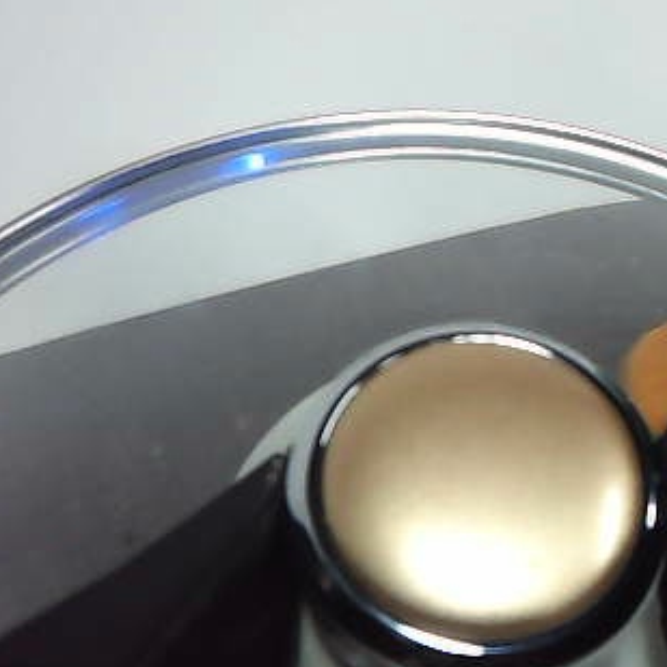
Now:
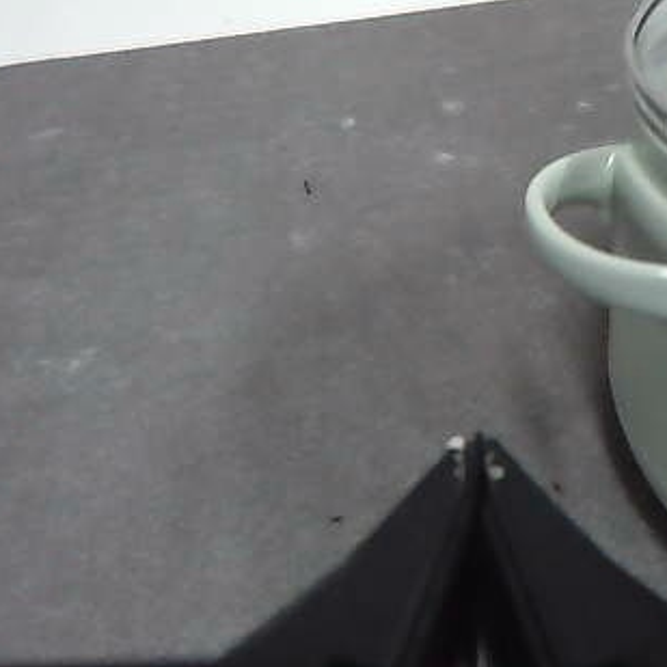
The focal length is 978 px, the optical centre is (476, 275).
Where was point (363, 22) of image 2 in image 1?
[159, 311]
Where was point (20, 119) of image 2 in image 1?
out of view
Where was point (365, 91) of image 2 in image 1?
[170, 407]
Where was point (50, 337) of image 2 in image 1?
out of view
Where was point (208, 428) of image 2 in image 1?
out of view
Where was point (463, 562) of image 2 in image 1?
on the gripper
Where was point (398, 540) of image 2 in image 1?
on the gripper
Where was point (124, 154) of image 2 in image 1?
out of view
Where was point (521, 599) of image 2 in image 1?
on the gripper
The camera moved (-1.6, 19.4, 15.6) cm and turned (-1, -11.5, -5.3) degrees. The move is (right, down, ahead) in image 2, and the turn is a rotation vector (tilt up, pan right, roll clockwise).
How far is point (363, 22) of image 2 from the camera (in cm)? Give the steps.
Match in image 1: (159, 311)
Lens distortion: small
Without the rotation = (159, 311) rotated by (1, 11.5, 5.3) degrees = (364, 273)
Disparity in y = 273 − 22 = 251 px
Pixels from centre = 273 − 275 = -2 px
Depth = (focal length × move down − pixels from centre × move ahead) ÷ disparity = (978 × 19.4 − (-2) × 15.6) ÷ 251 = (18973.2 − (-31.2)) ÷ 251 = 19004.4 ÷ 251 = 75.7 cm
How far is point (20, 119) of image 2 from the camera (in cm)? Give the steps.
Match in image 1: out of view, so can't triangulate
Depth by eye ≈ 63.7 cm
